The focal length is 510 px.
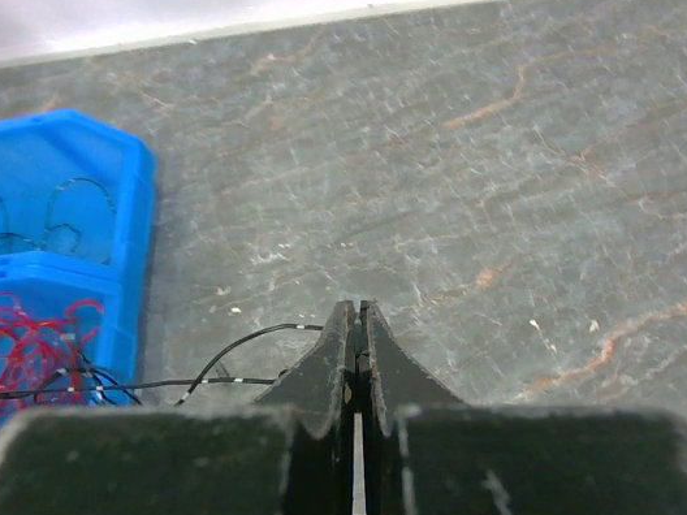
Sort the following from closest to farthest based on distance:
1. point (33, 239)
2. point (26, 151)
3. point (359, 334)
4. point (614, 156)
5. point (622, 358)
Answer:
point (359, 334), point (622, 358), point (614, 156), point (26, 151), point (33, 239)

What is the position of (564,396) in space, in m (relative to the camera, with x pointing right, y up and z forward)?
(0.175, -0.110, 0.396)

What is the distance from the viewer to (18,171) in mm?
530

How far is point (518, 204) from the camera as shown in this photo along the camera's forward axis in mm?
465

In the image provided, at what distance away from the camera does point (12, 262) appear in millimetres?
409

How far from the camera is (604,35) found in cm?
51.9

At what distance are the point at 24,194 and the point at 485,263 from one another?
499mm

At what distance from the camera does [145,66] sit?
62.8cm

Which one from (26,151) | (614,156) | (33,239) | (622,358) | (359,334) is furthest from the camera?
(33,239)

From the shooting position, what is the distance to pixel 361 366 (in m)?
0.100

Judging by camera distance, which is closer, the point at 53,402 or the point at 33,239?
the point at 53,402

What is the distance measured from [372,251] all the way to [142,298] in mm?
230

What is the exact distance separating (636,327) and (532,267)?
0.095 metres

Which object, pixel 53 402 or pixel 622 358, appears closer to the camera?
pixel 622 358

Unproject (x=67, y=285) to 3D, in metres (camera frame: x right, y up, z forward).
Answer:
(-0.223, -0.023, 0.418)

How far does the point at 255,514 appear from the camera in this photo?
32 mm

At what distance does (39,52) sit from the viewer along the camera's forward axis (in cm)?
67.5

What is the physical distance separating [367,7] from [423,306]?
37.4 cm

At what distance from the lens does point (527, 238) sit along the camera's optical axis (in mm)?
451

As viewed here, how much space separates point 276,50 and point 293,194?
7.84 inches

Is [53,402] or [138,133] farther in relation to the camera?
[138,133]

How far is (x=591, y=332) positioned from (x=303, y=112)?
0.360 metres

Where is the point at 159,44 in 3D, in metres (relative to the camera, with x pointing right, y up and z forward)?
(-0.229, 0.265, 0.638)
